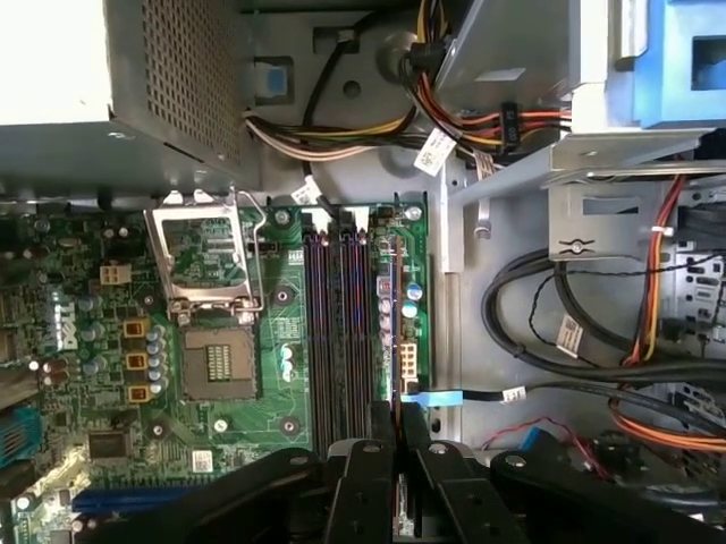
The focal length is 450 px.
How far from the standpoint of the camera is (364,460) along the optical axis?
0.353 feet

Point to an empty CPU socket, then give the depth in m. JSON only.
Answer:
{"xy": [220, 364], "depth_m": 0.251}

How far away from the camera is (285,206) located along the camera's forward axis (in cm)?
24.4

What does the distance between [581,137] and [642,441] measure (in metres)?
0.218

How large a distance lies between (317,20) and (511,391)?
0.234 m

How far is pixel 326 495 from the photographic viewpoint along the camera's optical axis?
0.345 ft

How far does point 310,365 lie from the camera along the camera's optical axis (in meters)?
0.247

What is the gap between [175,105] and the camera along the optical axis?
0.138 m

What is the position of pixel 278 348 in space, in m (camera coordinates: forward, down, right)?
(0.252, 0.040, -0.048)

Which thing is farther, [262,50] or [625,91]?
[262,50]

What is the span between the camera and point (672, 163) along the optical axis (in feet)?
0.499

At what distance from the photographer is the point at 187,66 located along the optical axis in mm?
150

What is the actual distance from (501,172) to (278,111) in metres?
0.148

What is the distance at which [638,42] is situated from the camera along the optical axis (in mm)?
96

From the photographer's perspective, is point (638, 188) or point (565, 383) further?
point (565, 383)

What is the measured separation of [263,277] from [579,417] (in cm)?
20.3

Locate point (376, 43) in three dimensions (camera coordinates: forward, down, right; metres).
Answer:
(0.248, -0.130, 0.007)

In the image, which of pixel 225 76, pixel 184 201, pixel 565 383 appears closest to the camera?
pixel 225 76
